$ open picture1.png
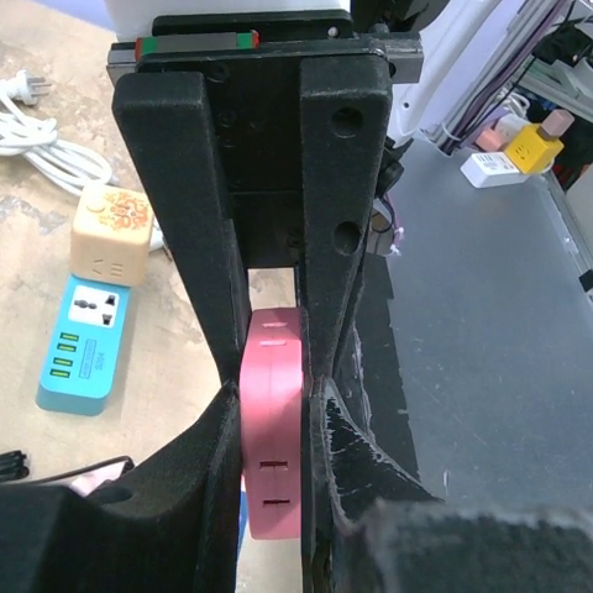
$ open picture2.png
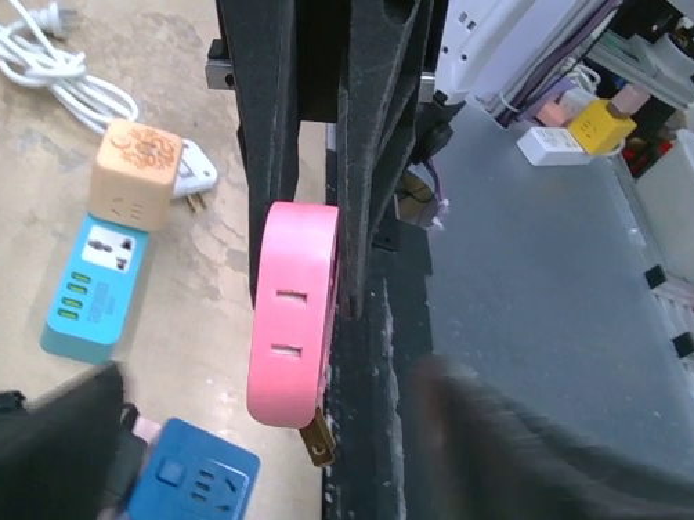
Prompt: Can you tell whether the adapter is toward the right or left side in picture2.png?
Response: left

